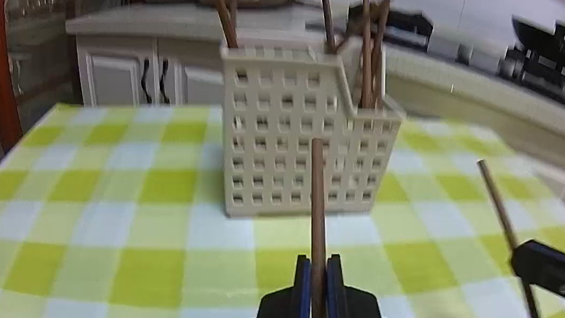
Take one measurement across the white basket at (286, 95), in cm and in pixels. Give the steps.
Real span ≈ 14.0 cm
Edges: (224, 130), (400, 124)
Apparent span = √((400 - 224)² + (130 - 124)²) = 176 px
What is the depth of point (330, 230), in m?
0.30
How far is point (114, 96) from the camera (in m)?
0.82
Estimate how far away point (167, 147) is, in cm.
36.4
